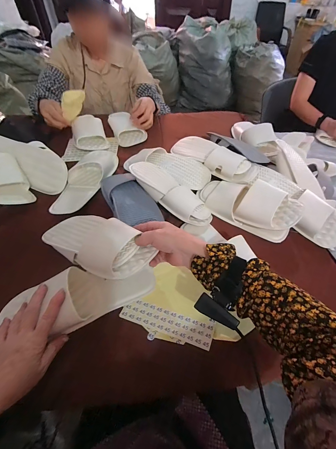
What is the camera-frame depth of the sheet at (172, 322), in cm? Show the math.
Edge pixels: (119, 313), (212, 339)
Physical size across the line of sight ≈ 17.2 cm
Size in pixels = √((212 - 119)² + (339 - 313)²) = 97 px
Focal length ≈ 220 px
Depth = focal length × physical size / size in pixels = 220 × 17.2 / 97 = 39.0 cm
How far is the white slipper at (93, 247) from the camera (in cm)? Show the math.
Edge pixels: (60, 222), (143, 268)
Physical size across the line of sight ≈ 18.4 cm
Size in pixels = √((143 - 60)² + (268 - 222)²) = 95 px
Depth = focal length × physical size / size in pixels = 220 × 18.4 / 95 = 42.6 cm
